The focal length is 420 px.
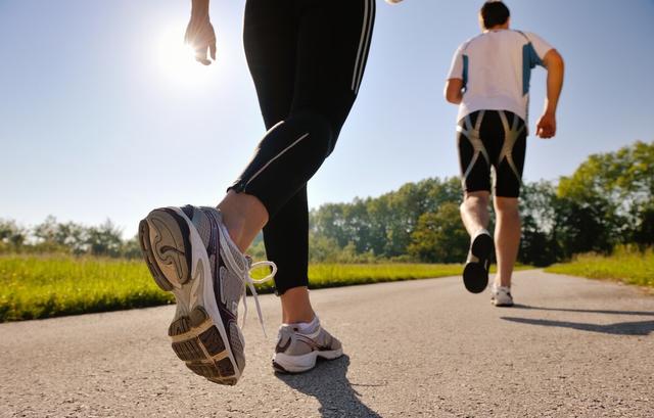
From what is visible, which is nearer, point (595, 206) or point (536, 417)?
point (536, 417)

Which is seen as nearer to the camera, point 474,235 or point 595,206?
point 474,235

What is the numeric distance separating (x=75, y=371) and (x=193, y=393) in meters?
0.57

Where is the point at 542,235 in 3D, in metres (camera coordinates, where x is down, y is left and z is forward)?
(4.10, -33.22, 64.88)

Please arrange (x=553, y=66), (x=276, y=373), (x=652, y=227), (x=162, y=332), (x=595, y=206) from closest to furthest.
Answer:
(x=276, y=373)
(x=162, y=332)
(x=553, y=66)
(x=652, y=227)
(x=595, y=206)

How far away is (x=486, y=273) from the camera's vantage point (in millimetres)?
2332

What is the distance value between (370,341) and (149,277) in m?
4.71

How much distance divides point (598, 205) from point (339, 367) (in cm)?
6522

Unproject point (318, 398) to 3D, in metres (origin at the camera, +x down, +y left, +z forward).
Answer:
(0.52, 0.02, 1.16)

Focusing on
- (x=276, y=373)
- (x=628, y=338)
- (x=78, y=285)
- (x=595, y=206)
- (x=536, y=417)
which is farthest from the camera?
(x=595, y=206)

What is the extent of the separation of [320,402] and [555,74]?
325 cm

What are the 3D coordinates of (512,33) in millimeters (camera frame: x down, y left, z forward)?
(-1436, -1515, 3432)

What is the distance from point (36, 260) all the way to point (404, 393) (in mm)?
9199

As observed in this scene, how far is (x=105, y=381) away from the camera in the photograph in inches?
53.3

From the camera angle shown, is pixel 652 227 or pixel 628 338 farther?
pixel 652 227

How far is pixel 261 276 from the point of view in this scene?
26.9ft

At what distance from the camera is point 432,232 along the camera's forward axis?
64500 millimetres

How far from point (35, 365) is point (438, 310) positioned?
8.19ft

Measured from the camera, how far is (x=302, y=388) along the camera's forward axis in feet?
4.12

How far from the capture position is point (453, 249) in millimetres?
61406

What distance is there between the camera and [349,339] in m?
2.08

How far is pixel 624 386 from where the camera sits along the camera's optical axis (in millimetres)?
1197

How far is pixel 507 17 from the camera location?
357cm
